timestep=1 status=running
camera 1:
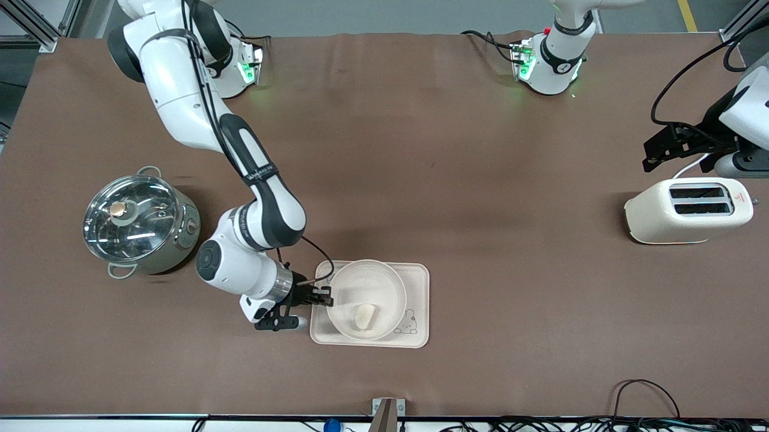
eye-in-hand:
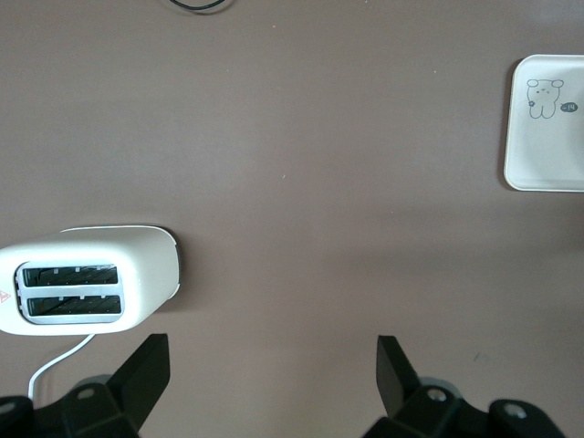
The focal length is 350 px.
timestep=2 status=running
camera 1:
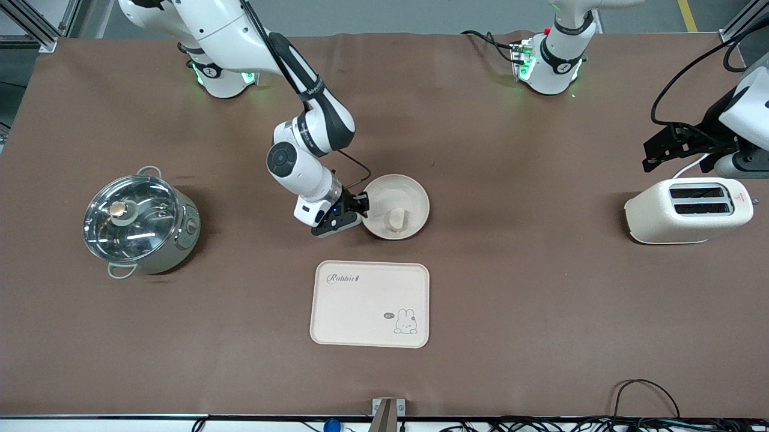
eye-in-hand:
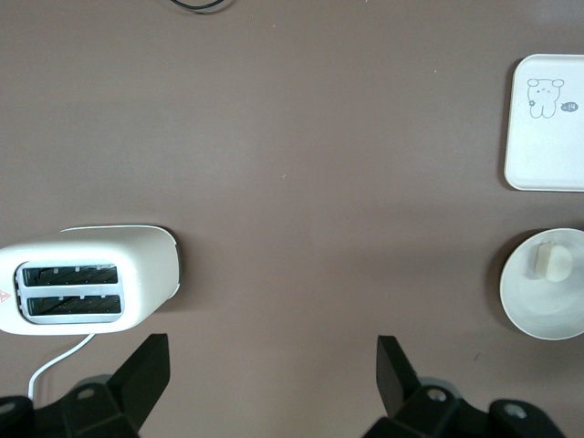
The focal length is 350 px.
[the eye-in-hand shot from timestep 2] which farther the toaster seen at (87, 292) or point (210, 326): point (210, 326)
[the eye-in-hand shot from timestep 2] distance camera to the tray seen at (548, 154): 59.9 centimeters
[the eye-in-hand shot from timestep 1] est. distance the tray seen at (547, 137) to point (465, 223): 19.7 centimeters
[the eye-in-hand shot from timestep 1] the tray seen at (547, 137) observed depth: 59.5 centimeters
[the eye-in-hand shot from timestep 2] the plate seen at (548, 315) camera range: 63.4 centimeters
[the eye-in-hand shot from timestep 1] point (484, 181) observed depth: 60.6 centimeters
